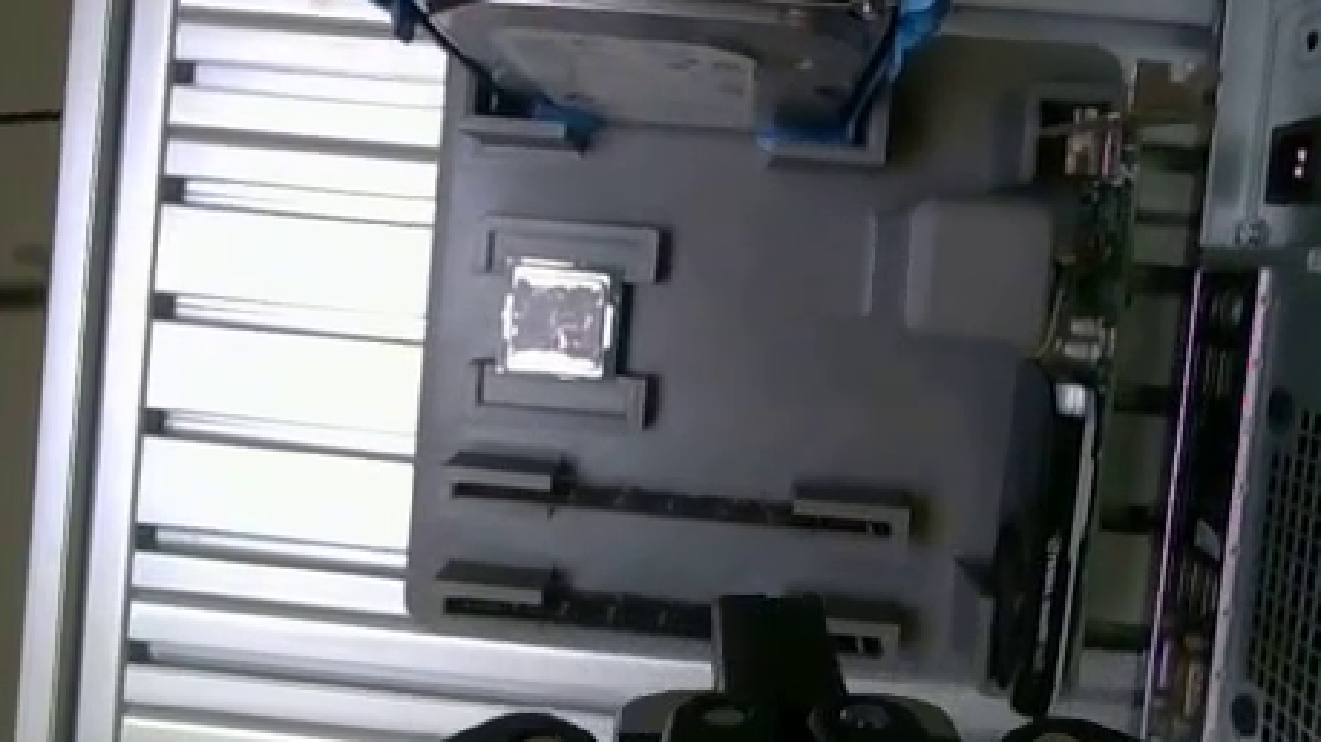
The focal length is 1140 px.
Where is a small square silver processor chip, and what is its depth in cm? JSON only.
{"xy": [556, 306], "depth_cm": 35.7}
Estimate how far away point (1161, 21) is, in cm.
36.6
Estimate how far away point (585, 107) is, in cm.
33.9
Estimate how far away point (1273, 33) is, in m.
0.35
